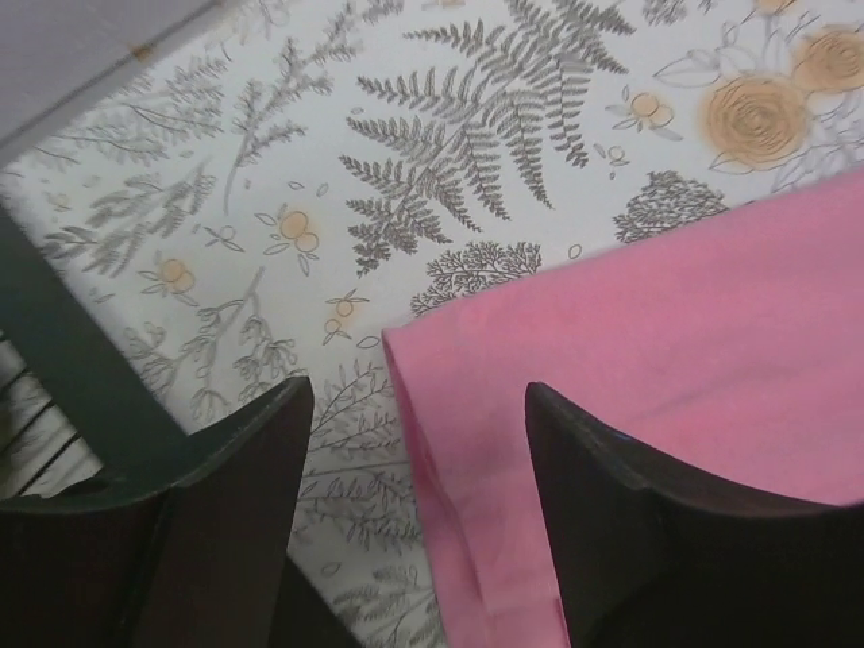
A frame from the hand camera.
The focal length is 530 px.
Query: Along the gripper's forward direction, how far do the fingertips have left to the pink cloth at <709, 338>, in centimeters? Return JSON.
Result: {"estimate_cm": 4.5}
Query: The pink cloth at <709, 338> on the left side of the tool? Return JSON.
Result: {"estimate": false}
